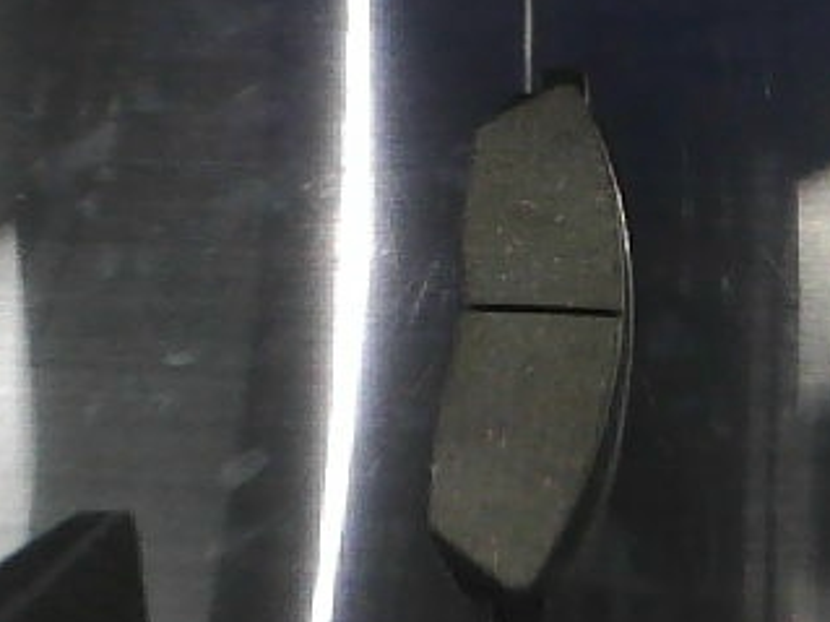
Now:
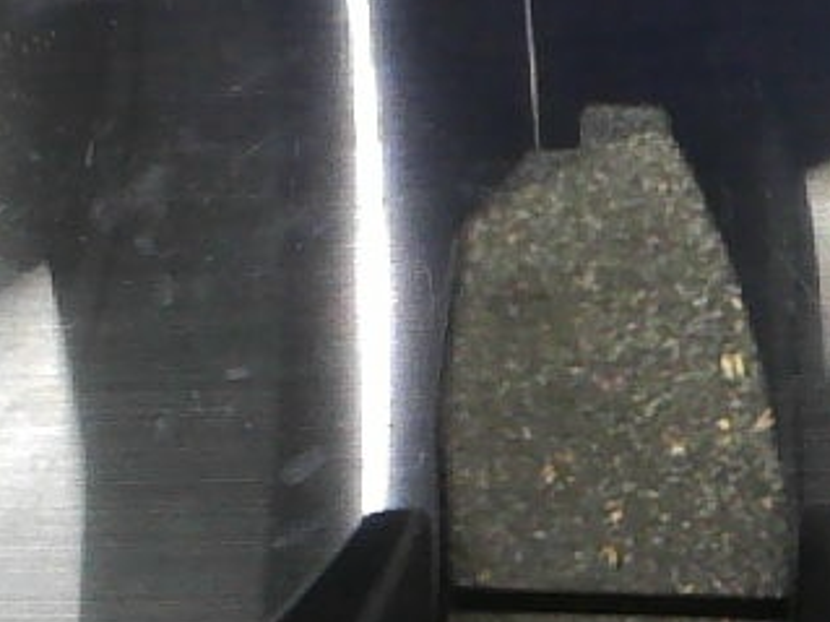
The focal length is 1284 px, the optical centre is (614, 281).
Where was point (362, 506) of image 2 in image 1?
[304, 513]
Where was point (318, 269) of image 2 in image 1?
[276, 250]
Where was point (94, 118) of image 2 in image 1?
[46, 67]
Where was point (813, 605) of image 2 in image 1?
on the gripper
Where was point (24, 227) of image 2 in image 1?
out of view
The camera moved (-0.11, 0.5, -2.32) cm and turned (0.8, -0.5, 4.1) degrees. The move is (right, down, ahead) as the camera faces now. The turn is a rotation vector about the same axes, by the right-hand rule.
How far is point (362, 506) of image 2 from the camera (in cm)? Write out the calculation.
Same point in image 1: (304, 513)
Lens distortion: small
Without the rotation = (304, 513) rotated by (-0.8, 0.5, -4.1) degrees = (333, 552)
Parallax in y = 552 - 506 = 46 px
Pixels from centre = 552 - 281 = 271 px
Depth = (focal length × move down - pixels from centre × move ahead) / parallax = (1284 × 0.5 - 271 × (-2.32)) / 46 = (642 - (-628.72)) / 46 = 1270.72 / 46 = 27.6 cm
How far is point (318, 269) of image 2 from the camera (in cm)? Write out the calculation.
Same point in image 1: (276, 250)
Lens distortion: small
Without the rotation = (276, 250) rotated by (-0.8, 0.5, -4.1) degrees = (287, 292)
Parallax in x = 287 - 318 = -31 px
Pixels from centre = 287 - 614 = -327 px
Depth = (focal length × move right - pixels from centre × move ahead) / parallax = (1284 × (-0.11) - (-327) × (-2.32)) / (-31) = (-141.24 - 758.64) / (-31) = -899.88 / (-31) = 29.0 cm
